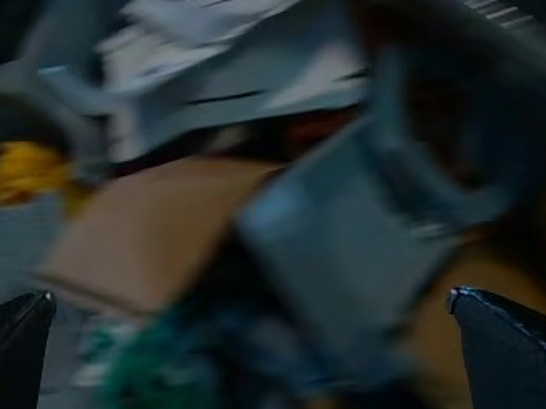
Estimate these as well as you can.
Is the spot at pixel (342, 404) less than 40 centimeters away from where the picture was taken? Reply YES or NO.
YES
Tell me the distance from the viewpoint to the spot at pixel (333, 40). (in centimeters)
20.8
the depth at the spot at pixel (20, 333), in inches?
3.4
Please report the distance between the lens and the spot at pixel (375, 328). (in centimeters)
16.4
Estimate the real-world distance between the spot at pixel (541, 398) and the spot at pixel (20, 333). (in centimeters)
6.7
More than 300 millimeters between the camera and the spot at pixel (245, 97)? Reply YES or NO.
NO
